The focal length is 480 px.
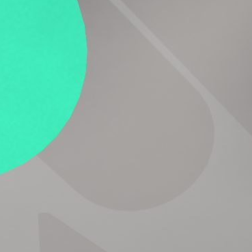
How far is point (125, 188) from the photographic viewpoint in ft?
0.62

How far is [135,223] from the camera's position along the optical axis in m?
0.20

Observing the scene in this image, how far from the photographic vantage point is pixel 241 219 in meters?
0.20

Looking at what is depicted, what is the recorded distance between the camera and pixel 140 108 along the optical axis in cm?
17.6

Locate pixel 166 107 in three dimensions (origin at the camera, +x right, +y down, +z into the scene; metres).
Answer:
(0.015, -0.007, 0.178)

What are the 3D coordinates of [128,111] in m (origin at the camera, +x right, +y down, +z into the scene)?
(0.001, -0.005, 0.176)

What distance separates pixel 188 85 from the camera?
17.6 centimetres

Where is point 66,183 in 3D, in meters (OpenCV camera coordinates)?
(-0.023, 0.022, 0.185)

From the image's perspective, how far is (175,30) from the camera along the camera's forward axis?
16.6cm

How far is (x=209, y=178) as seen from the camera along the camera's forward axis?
0.19 m

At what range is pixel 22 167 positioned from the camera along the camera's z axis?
0.18 metres

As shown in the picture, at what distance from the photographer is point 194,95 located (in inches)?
6.99
